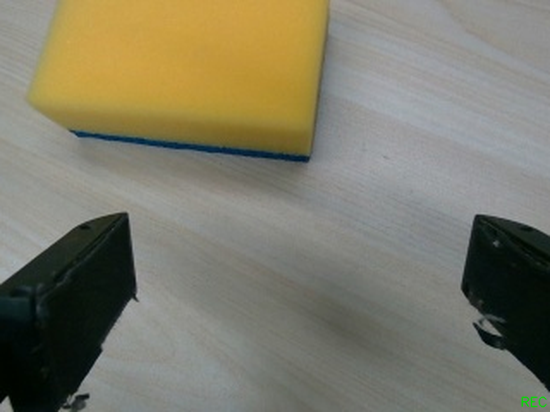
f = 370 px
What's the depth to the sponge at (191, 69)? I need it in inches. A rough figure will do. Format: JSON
{"value_in": 5}
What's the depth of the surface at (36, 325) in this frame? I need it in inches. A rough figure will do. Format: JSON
{"value_in": 2}
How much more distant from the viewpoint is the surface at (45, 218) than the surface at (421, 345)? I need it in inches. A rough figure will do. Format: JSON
{"value_in": 1}
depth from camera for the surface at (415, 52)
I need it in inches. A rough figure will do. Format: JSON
{"value_in": 7}
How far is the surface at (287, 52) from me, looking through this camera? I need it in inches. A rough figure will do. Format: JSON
{"value_in": 5}
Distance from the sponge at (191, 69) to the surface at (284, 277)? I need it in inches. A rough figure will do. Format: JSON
{"value_in": 3}
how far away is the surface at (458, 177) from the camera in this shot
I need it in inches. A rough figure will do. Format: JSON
{"value_in": 6}
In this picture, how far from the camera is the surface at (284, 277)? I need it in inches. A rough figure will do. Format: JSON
{"value_in": 6}
